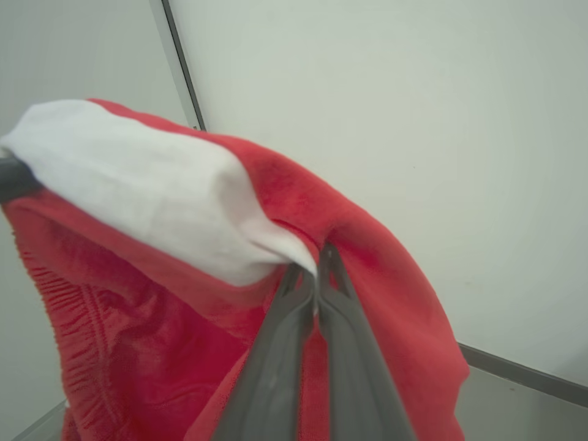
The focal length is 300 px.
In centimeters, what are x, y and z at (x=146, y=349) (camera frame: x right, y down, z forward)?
(-6.8, 6.0, 14.1)

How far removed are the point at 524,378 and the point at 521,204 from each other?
0.35m

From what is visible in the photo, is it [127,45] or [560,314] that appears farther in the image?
[127,45]

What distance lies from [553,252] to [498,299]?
0.13 metres

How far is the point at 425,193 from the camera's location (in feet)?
1.62

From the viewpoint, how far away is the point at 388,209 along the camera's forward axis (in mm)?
560

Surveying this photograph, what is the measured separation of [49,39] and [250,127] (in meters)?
0.37

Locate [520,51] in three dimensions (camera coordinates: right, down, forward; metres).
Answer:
(0.268, -0.202, 0.336)

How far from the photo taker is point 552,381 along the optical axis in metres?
0.45

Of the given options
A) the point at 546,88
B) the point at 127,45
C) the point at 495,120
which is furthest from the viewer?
the point at 127,45

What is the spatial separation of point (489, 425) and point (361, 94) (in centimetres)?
62.8

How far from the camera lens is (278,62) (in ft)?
1.98

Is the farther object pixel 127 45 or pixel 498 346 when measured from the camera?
pixel 127 45

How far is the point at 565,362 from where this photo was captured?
429mm

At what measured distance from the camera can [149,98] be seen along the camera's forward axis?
2.249 ft

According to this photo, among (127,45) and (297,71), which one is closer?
(297,71)

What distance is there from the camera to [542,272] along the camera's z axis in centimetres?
40.5

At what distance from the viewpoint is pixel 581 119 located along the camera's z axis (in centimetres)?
31.5

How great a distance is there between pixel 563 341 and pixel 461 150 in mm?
356

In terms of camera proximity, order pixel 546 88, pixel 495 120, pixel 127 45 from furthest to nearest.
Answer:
pixel 127 45 → pixel 495 120 → pixel 546 88

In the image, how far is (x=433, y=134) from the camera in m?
0.45

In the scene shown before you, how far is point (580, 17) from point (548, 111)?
97 mm

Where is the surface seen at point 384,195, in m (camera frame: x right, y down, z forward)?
(0.170, -0.048, 0.554)
